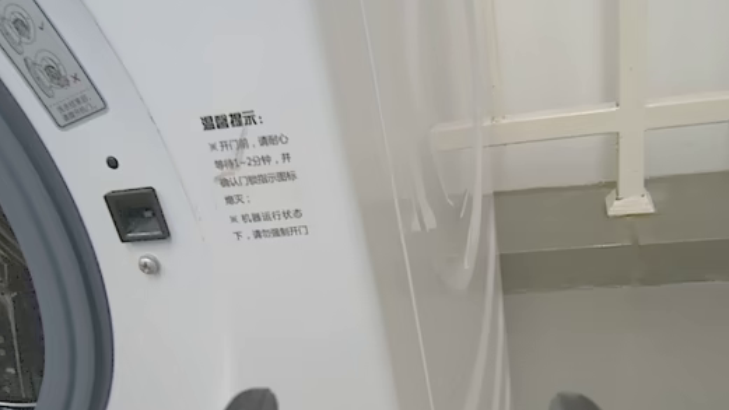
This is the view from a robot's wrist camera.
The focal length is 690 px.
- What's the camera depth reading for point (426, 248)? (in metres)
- approx. 0.322 m
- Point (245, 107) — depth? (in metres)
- approx. 0.230 m
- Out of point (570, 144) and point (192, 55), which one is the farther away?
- point (570, 144)
